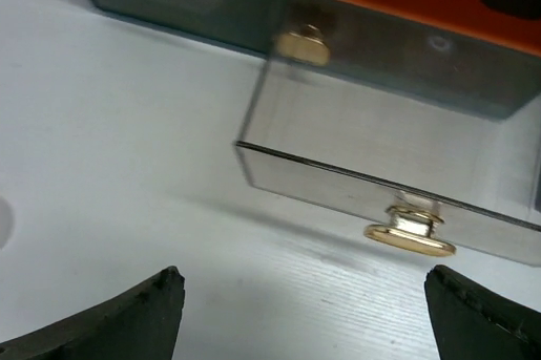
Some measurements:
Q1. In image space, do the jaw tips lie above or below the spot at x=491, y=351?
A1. above

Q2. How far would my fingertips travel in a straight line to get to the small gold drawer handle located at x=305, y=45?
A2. 17.7 cm

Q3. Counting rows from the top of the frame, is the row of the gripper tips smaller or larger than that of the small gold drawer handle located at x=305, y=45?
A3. larger

